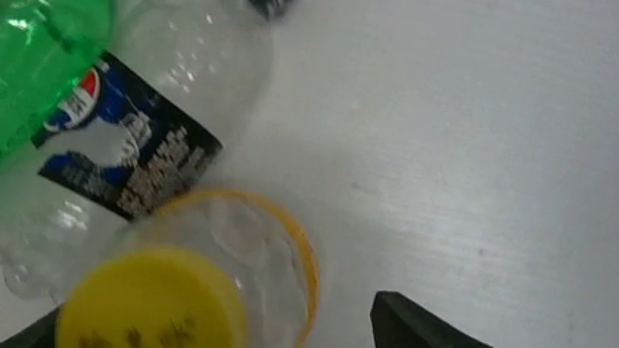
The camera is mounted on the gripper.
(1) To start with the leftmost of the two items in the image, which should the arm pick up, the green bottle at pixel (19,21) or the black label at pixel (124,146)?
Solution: The green bottle
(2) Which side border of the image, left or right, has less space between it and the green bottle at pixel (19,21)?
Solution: Left
